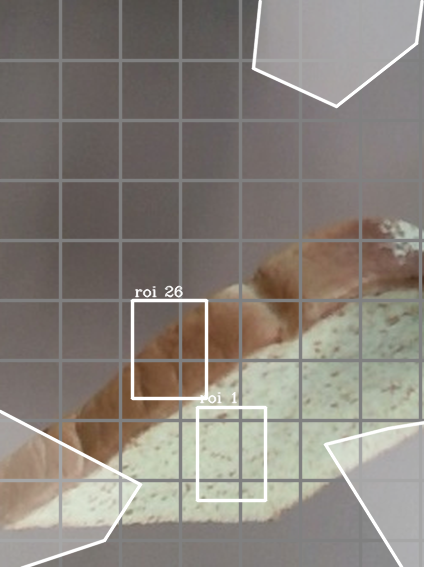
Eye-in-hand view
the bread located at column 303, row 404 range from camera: 0.167 metres
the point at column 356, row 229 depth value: 0.140 metres
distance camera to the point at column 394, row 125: 0.550 metres
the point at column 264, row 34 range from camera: 0.490 metres
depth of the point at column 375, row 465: 0.493 metres
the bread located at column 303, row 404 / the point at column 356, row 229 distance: 0.050 metres
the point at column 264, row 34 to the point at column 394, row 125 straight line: 0.141 metres
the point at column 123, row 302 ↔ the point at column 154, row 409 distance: 0.262 metres
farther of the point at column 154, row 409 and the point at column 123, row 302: the point at column 123, row 302
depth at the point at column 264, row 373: 0.145 metres
